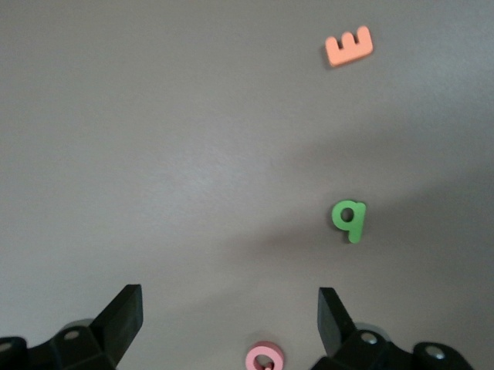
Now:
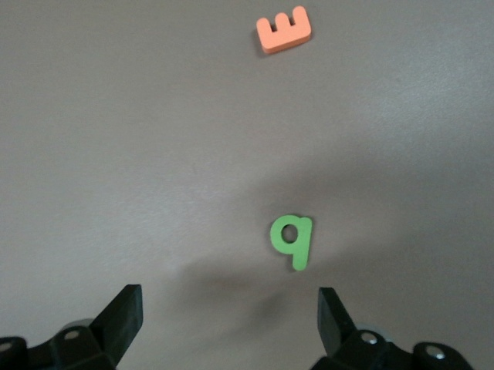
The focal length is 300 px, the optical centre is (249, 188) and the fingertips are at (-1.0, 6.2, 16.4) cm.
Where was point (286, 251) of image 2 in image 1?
[343, 228]
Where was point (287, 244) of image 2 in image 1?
[345, 223]
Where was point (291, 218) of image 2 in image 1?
[349, 203]
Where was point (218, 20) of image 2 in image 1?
[291, 36]
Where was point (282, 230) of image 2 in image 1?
[341, 212]
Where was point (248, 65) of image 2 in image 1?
[316, 77]
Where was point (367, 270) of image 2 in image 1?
[409, 245]
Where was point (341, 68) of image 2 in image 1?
[397, 78]
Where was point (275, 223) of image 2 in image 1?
[335, 206]
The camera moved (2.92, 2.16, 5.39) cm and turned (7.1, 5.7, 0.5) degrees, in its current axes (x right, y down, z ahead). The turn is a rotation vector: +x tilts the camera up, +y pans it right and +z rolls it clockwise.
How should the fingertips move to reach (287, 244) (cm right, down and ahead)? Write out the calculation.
Same point in image 1: (345, 223)
Lens distortion: small
With the camera's turn undone = (345, 223) rotated by (-7.1, -5.7, -0.5) degrees = (315, 259)
Parallax in x = 315 − 287 = 28 px
Pixels from centre = 315 − 249 = 66 px
Depth = (focal length × move right − pixels from centre × move ahead) / parallax = (300 × 2.92 − 66 × 5.39) / 28 = (876 − 355.74) / 28 = 520.26 / 28 = 18.6 cm
Right of the camera = (x − centre x) × depth / focal length = (287 − 249) × 18.6 / 300 = 2.4 cm
Down from the camera = (y − centre y) × depth / focal length = (244 − 188) × 18.6 / 300 = 3.5 cm
From the fingertips = (right, down, depth) − fingertips = (2.4, 3.5, 18.6) − (-1.0, 6.2, 16.4) = (3.4, -2.7, 2.2) cm
Between the fingers? no
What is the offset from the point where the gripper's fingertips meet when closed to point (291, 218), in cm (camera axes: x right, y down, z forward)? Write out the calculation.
Same point in image 1: (349, 203)
Lens distortion: small
With the camera's turn undone = (349, 203) rotated by (-7.1, -5.7, -0.5) degrees = (318, 239)
Parallax in x = 318 − 291 = 27 px
Pixels from centre = 318 − 249 = 69 px
Depth = (focal length × move right − pixels from centre × move ahead) / parallax = (300 × 2.92 − 69 × 5.39) / 27 = (876 − 371.91) / 27 = 504.09 / 27 = 18.7 cm
Right of the camera = (x − centre x) × depth / focal length = (291 − 249) × 18.7 / 300 = 2.6 cm
Down from the camera = (y − centre y) × depth / focal length = (218 − 188) × 18.7 / 300 = 1.9 cm
From the fingertips = (right, down, depth) − fingertips = (2.6, 1.9, 18.7) − (-1.0, 6.2, 16.4) = (3.6, -4.3, 2.3) cm
Between the fingers? no
